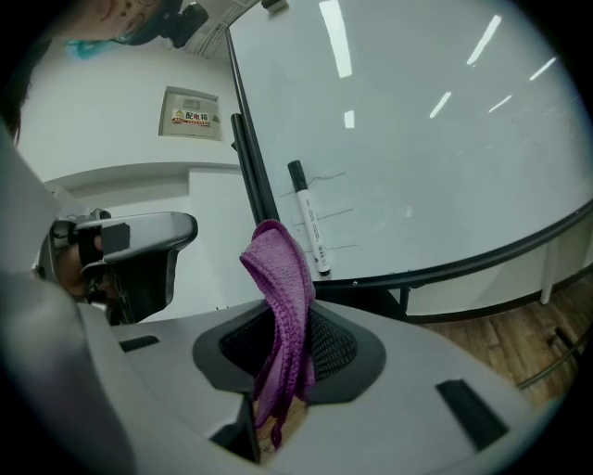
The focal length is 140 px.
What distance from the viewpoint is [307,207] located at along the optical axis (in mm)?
164

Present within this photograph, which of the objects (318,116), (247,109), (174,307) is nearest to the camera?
(318,116)

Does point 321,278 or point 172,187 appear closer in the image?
point 321,278

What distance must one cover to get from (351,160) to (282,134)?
10.7 cm

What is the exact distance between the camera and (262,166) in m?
0.201

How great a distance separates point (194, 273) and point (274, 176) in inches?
33.72

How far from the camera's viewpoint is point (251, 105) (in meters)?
0.193

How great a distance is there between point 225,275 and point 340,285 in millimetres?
847

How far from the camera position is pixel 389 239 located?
0.442 feet

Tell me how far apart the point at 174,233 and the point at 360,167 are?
188mm

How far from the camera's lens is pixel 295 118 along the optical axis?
162mm

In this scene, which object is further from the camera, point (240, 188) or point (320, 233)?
point (240, 188)

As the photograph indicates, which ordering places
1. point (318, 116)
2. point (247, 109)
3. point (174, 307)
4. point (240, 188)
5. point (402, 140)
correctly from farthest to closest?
point (240, 188) > point (174, 307) > point (247, 109) > point (318, 116) > point (402, 140)

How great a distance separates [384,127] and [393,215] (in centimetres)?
9.8

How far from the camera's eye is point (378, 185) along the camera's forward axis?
131mm

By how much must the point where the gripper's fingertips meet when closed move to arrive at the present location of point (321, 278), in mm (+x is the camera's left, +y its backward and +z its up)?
(-47, -77, -12)

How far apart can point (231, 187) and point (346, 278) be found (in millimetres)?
989

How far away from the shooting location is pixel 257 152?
199 mm

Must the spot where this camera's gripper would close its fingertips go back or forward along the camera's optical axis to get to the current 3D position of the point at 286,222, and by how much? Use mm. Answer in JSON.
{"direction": "forward", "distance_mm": 90}

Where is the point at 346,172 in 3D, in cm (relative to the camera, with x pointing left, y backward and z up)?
(-6.3, -14.6, 6.7)

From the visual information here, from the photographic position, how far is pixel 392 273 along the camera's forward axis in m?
0.137

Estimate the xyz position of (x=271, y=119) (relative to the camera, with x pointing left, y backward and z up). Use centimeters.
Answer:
(3.0, -18.0, 17.2)

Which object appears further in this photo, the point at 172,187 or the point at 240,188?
the point at 240,188

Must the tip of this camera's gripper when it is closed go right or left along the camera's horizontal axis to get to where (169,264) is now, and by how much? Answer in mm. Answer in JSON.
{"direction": "left", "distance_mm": 110}

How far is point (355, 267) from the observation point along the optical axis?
0.521 feet

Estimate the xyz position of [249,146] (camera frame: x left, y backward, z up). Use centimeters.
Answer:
(6.8, -20.2, 13.8)

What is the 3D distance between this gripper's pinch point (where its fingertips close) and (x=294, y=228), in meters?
0.103
